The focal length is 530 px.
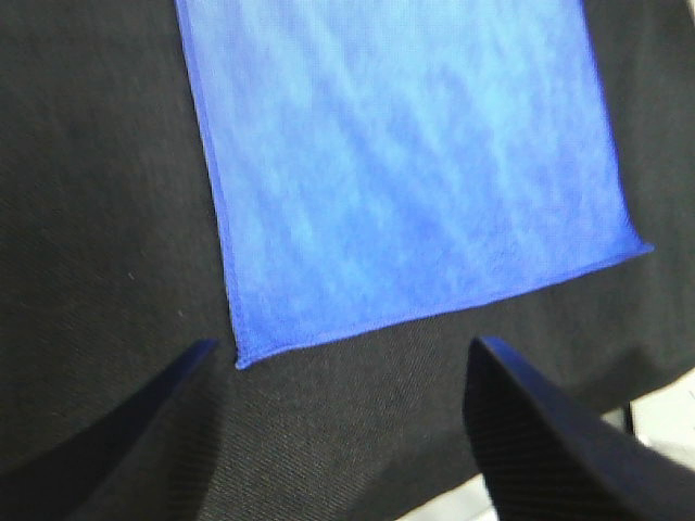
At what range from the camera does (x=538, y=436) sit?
85 mm

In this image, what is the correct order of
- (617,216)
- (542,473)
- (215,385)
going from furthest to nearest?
1. (617,216)
2. (215,385)
3. (542,473)

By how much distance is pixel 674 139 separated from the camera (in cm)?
48.6

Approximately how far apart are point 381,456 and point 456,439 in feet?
0.179

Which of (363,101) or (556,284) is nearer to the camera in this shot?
(363,101)

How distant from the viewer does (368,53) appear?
304 mm

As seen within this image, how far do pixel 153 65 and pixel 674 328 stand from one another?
45.4cm

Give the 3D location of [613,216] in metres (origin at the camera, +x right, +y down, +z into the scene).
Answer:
(0.210, -0.016, 0.423)

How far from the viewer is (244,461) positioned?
244mm

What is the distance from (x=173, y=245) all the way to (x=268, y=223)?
0.047 meters

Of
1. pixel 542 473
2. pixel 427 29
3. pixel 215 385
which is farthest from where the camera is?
pixel 427 29

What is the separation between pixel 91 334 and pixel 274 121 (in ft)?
0.422

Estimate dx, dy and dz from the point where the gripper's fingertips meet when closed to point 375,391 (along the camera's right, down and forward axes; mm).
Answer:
(16, 51, 166)

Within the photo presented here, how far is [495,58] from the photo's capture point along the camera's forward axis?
1.192 ft

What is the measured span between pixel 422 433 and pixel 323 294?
0.334 feet

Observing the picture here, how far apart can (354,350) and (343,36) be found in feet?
0.560

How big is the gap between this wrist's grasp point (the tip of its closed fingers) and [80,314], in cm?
14.0

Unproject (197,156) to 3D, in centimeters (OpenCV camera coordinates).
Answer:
(-6.8, -3.7, 24.5)

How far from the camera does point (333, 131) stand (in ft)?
0.943

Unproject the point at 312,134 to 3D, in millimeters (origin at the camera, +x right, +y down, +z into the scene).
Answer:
(-17, -54, 280)

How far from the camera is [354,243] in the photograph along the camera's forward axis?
28.8cm

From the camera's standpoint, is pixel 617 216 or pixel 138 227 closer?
pixel 138 227

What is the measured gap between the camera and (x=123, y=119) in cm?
22.9

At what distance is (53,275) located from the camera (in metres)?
0.210

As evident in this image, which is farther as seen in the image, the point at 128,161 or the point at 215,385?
the point at 128,161

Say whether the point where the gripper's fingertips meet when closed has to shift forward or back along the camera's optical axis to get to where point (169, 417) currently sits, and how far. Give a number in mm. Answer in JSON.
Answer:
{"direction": "back", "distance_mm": 35}

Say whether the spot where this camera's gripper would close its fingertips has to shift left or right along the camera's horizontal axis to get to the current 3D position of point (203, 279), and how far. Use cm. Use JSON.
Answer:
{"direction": "left", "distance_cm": 6.4}
